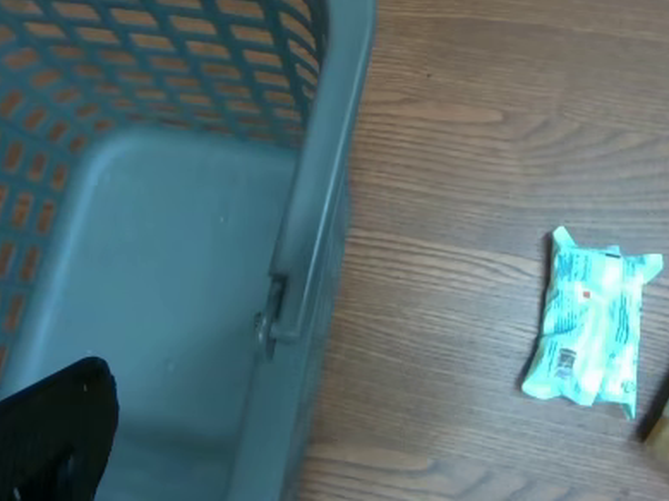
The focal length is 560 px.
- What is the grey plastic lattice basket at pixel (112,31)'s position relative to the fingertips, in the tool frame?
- left 16.8 cm / up 1.6 cm / forward 25.8 cm
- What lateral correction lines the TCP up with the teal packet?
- right 13.0 cm
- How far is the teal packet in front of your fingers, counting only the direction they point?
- 23.3 cm
